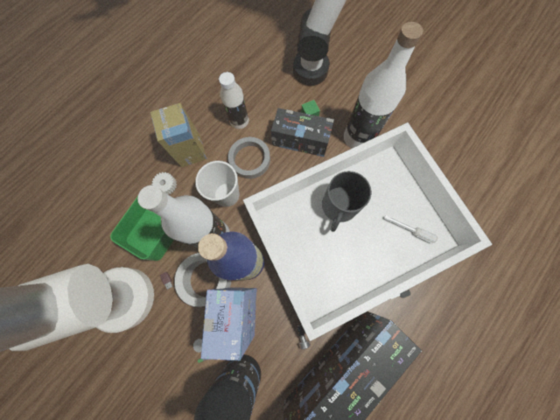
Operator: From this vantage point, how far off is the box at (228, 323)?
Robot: 41.0 centimetres
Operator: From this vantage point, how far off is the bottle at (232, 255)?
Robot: 37.3 centimetres
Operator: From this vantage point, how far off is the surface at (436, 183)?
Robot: 58.5 centimetres
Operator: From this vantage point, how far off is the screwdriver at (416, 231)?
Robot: 59.9 centimetres
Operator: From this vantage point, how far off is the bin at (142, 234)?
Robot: 63.2 centimetres
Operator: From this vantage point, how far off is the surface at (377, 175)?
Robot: 65.2 centimetres
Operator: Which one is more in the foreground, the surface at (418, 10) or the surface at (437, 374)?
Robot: the surface at (437, 374)
